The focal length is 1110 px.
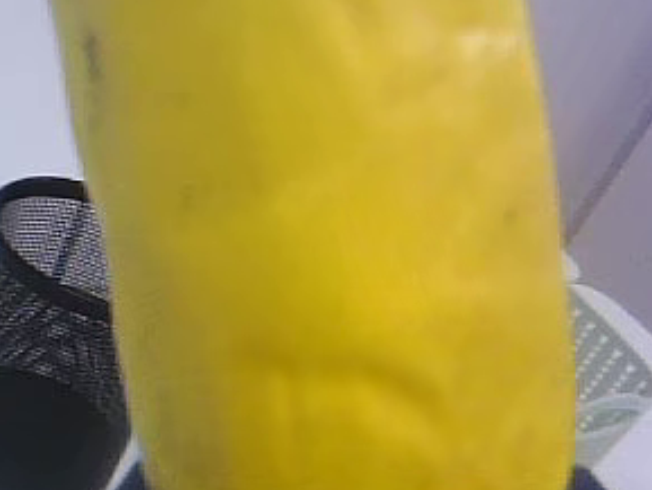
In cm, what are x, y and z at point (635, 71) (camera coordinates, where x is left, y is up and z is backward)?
(-40.4, 22.7, -145.0)

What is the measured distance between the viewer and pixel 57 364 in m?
0.376

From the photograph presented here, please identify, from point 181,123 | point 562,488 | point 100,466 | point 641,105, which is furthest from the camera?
point 641,105

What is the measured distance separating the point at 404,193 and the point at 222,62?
1.6 cm

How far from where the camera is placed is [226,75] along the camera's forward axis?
0.251 feet

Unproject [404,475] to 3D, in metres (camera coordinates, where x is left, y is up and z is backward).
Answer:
(-0.006, -0.018, -0.087)

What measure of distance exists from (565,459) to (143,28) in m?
0.054

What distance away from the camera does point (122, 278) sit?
8.6 cm

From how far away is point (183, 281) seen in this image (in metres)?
0.082

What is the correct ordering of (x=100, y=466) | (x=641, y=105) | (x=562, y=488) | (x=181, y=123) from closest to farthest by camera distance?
(x=181, y=123) < (x=562, y=488) < (x=100, y=466) < (x=641, y=105)

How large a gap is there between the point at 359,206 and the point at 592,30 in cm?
134.8

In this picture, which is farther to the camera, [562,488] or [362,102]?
[562,488]

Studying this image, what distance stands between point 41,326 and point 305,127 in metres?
0.307

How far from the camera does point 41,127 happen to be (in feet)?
2.196

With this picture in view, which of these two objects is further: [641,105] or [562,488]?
[641,105]

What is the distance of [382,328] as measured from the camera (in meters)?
0.083

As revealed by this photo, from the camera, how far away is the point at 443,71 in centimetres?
8.1

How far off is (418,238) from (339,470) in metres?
0.019

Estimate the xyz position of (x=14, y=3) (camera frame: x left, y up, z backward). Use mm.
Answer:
(223, 173, -805)

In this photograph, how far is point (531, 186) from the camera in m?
0.088

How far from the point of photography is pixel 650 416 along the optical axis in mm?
711
